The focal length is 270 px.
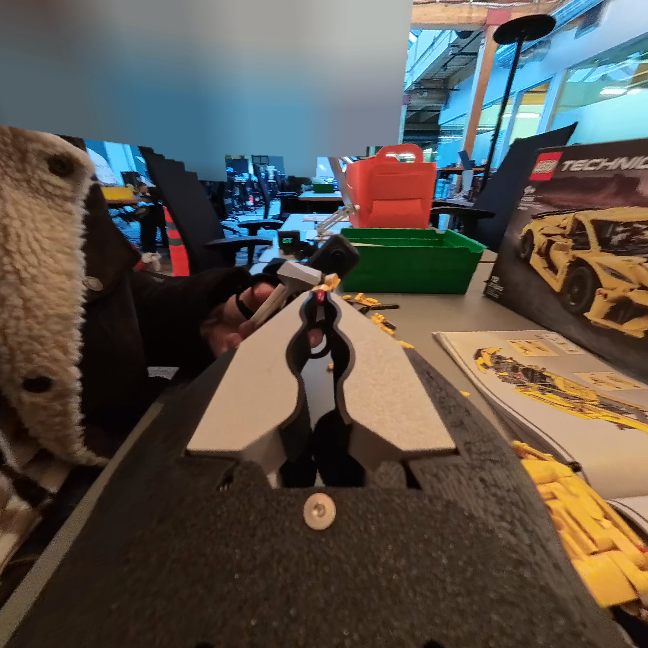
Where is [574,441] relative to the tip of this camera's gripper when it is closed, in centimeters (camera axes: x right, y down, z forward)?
(21.1, 11.4, 7.5)

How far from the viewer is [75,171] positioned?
0.18 meters

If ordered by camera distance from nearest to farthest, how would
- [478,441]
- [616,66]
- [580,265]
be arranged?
1. [478,441]
2. [580,265]
3. [616,66]

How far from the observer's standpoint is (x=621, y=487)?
200 millimetres

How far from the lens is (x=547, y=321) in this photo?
1.464ft

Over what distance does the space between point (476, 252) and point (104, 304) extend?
581mm

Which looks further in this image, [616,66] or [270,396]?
[616,66]

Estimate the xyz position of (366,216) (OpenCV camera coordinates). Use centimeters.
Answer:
(16.6, -41.9, 105.9)

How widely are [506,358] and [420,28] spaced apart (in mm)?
5935

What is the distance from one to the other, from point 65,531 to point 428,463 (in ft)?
0.85

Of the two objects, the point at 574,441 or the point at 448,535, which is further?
the point at 574,441

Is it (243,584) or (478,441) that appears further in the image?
(478,441)

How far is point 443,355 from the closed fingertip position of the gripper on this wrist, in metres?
0.29

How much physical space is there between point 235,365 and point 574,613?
0.285 feet

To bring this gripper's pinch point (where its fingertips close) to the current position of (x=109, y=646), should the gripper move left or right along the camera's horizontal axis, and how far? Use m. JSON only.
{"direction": "left", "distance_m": 0.028}

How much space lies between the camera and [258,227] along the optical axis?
1432mm

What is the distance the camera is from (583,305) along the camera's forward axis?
1.295ft

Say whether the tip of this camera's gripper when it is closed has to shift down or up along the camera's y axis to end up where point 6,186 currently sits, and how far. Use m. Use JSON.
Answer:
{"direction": "up", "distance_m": 0.065}

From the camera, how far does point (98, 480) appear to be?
0.714 feet

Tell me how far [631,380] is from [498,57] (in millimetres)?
6618

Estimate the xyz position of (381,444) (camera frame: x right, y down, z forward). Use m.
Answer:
(0.014, 0.029, 0.065)

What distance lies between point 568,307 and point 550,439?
28.5cm

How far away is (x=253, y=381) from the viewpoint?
82 millimetres

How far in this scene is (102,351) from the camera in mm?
245

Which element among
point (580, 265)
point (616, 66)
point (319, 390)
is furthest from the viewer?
point (616, 66)

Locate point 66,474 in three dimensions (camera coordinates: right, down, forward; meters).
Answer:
(-0.220, 0.128, 0.232)

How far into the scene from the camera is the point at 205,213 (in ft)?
4.03
